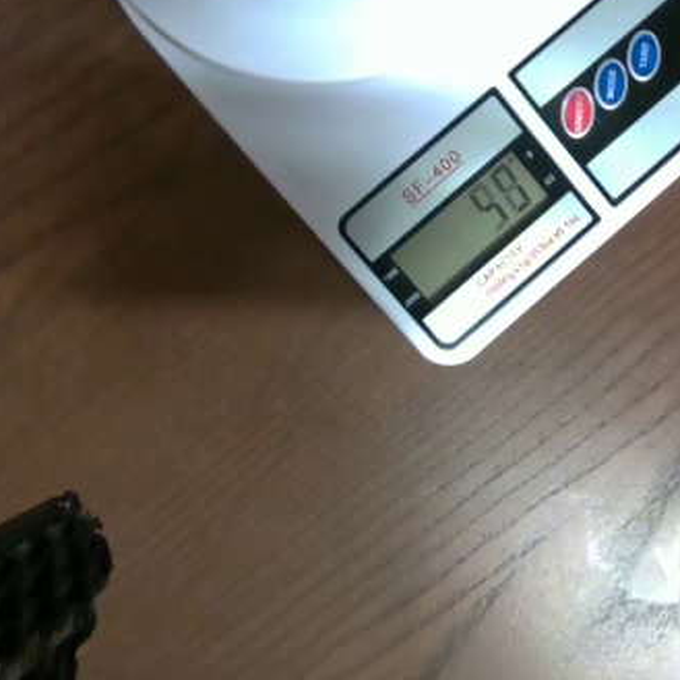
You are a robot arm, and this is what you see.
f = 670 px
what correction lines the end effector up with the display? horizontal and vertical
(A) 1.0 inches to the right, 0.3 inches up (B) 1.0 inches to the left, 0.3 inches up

A

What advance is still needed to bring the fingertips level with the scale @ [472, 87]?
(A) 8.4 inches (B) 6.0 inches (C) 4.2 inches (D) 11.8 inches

B

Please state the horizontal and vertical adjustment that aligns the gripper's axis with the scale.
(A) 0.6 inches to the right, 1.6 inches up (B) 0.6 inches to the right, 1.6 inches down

A

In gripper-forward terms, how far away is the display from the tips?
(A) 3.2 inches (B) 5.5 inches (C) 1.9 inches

B

